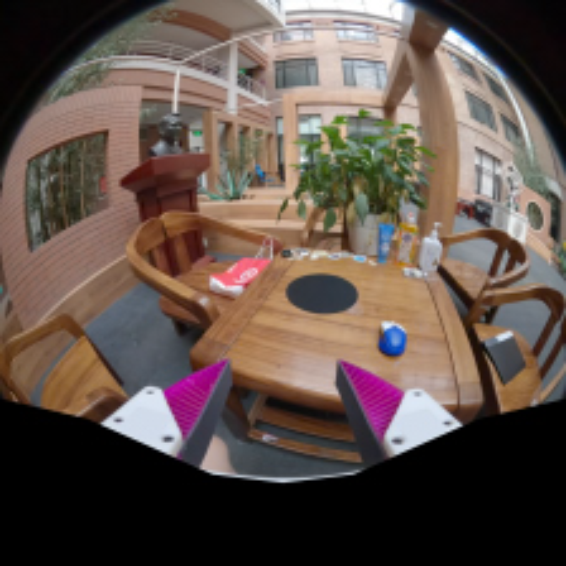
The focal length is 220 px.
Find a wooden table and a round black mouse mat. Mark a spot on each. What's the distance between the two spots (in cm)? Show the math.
Wooden table: pixel (304, 349), depth ≈ 46.3 cm
Round black mouse mat: pixel (322, 294), depth ≈ 64.8 cm
Offset across the image ≈ 13.1 cm
Depth offset = 64.8 - 46.3 = 18.5 cm
Distance = sqrt(offset across the image^2 + depth offset^2) = sqrt(13.1^2 + 18.5^2) = 22.7 cm
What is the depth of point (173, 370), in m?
1.047
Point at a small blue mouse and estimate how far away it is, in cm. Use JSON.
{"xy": [392, 337], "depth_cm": 42.6}
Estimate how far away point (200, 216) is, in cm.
118.7
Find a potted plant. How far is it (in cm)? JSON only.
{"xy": [357, 178], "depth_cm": 106.6}
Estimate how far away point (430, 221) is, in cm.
154.7
